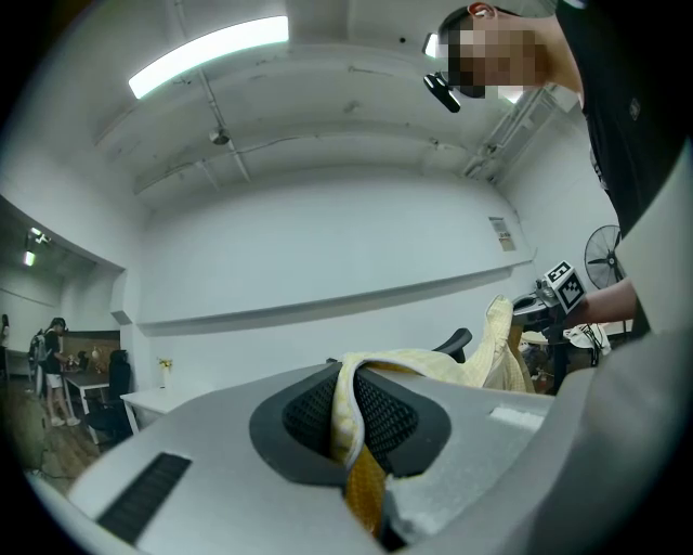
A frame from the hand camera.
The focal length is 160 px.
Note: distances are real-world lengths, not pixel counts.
Please determine how far apart pixel (279, 335) and pixel (301, 268) are. Tell me briefly. Answer: Going straight from pixel (279, 335) to pixel (301, 268) covers 0.6 m.
I need to know: is pixel (252, 357) nearer the camera than pixel (291, 154) is? True or false? Answer: True.
How much distance separates the camera from pixel (301, 268)? Tell me briefly. Answer: Looking through the camera, pixel (301, 268) is about 1.4 m away.
Based on this photo, what's the distance between pixel (341, 197) and pixel (396, 305)? Tell me briefly. Answer: Between pixel (341, 197) and pixel (396, 305), the distance is 1.3 m.
So how far away from us is pixel (341, 197) in this picture? Tell me briefly. Answer: From the lens, pixel (341, 197) is about 1.7 m away.
Give me the depth of pixel (279, 335). Use a full sentence. Answer: From the viewpoint of this photo, pixel (279, 335) is 1.4 m away.
Depth reading at pixel (387, 336)? Tell me briefly. Answer: The z-distance from the camera to pixel (387, 336) is 1.4 m.
Estimate the distance that separates pixel (387, 336) and pixel (252, 357). Tell me briefly. Answer: The 3D distance between pixel (387, 336) and pixel (252, 357) comes to 1.3 m.
